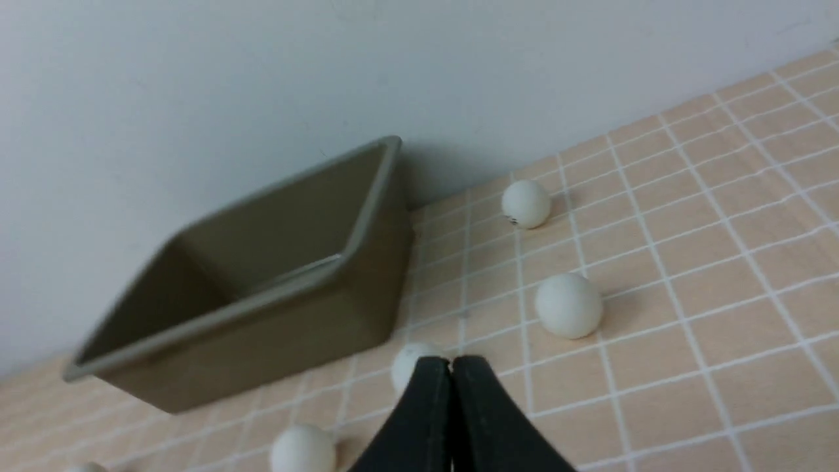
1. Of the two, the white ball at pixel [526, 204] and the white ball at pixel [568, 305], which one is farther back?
The white ball at pixel [526, 204].
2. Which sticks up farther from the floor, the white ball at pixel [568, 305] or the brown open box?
The brown open box.
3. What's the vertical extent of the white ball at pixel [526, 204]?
3.7 cm.
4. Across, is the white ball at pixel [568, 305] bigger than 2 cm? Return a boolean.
True
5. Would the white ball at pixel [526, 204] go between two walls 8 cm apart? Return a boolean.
True
